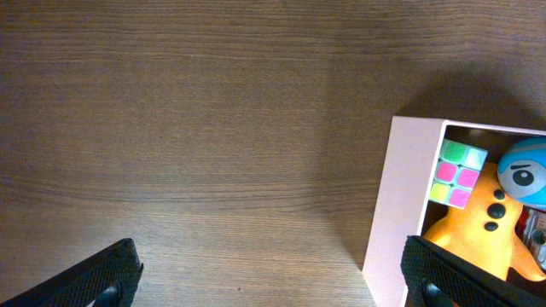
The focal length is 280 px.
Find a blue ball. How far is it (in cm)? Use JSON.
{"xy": [522, 165], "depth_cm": 22.9}
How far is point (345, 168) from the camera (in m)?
0.31
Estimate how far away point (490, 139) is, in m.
0.29
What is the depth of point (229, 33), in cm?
29.4
